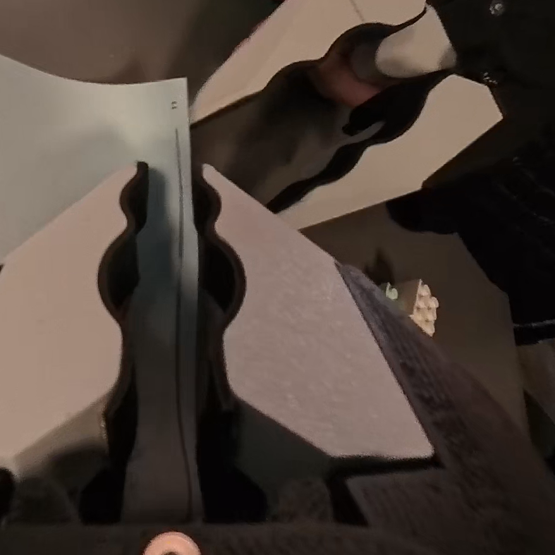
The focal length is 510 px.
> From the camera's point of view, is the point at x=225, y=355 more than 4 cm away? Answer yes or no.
Yes
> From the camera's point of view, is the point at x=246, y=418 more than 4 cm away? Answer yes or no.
Yes
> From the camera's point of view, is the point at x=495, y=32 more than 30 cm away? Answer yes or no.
No
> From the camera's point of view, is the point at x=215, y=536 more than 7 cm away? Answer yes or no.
No
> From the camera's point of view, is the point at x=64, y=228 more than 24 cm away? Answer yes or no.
No
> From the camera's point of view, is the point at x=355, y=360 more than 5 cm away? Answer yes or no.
Yes
